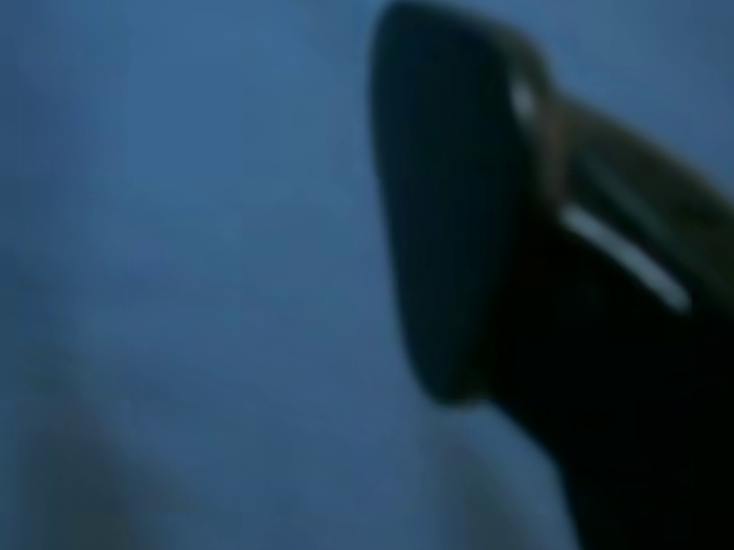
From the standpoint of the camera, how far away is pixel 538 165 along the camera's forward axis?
0.082 meters

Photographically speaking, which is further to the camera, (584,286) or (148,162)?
(148,162)

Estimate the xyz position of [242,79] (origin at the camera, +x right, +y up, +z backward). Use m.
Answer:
(-0.024, 0.039, -0.189)

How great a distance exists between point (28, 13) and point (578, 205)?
131mm

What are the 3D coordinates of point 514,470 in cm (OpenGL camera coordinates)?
(2.6, -3.6, -20.4)

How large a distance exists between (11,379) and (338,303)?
2.53 inches

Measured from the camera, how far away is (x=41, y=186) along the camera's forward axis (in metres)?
0.174

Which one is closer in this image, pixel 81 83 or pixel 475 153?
pixel 475 153

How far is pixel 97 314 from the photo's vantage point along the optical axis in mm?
177

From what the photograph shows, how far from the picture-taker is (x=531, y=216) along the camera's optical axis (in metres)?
0.083

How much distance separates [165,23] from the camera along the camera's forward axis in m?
0.184

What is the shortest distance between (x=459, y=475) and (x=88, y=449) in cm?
7.1

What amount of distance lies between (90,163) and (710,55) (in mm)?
134

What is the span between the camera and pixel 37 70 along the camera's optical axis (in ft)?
0.573

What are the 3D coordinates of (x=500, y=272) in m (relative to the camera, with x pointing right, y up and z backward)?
(0.011, 0.001, -0.087)

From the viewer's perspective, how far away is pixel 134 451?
0.586 ft

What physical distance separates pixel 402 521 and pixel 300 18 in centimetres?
9.9

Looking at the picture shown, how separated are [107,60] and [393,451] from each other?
0.093 metres

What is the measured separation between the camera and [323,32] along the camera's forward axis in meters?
0.195

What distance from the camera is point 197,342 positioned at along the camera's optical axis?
183mm
